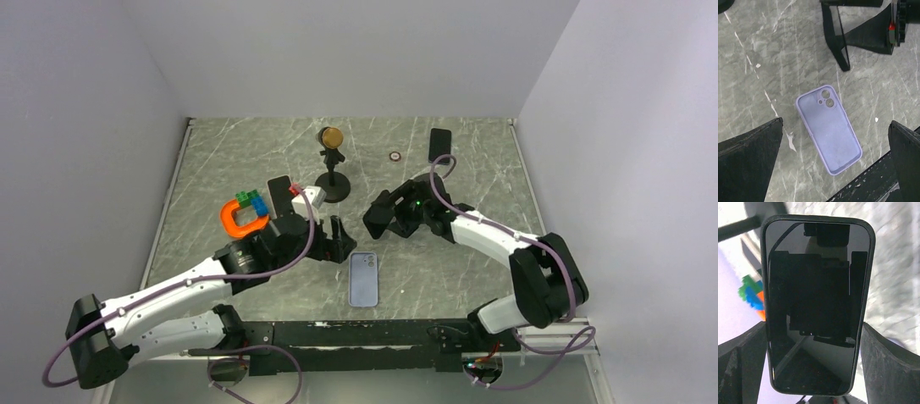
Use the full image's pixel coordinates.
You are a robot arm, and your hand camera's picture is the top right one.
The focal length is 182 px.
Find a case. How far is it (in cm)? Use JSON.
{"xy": [836, 122], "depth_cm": 33.5}
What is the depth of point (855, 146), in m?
0.346
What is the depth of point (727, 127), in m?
0.261
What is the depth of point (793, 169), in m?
0.294
